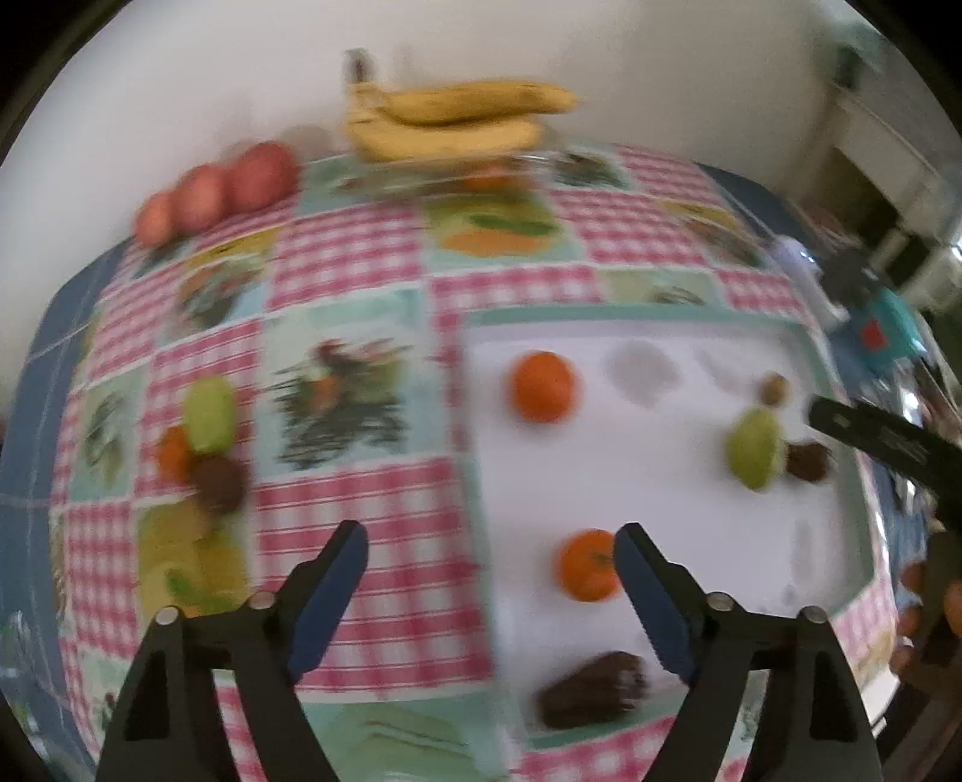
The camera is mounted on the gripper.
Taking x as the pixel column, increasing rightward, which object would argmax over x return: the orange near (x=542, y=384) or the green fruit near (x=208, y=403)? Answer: The orange
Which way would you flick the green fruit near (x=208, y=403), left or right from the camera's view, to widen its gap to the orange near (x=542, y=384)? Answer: Left
